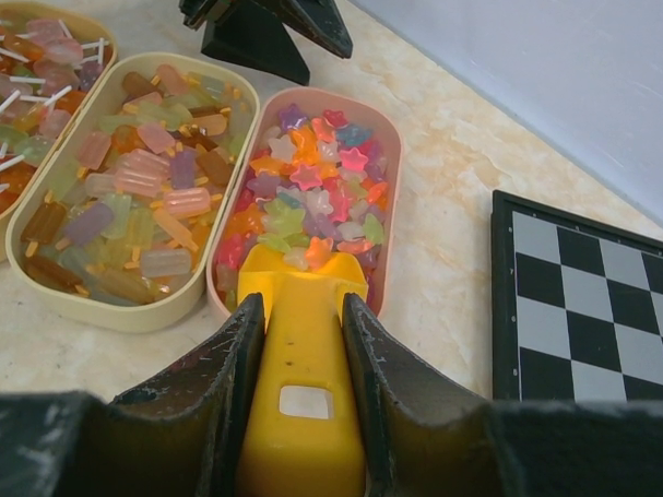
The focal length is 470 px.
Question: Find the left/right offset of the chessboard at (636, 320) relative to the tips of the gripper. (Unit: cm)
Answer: 22.3 centimetres to the right

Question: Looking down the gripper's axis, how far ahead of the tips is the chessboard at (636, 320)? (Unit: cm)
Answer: 8.4 centimetres

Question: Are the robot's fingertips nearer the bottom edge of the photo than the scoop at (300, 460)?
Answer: no

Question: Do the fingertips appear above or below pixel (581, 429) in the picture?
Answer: above

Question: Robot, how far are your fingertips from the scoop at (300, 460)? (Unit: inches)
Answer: 2.8 inches

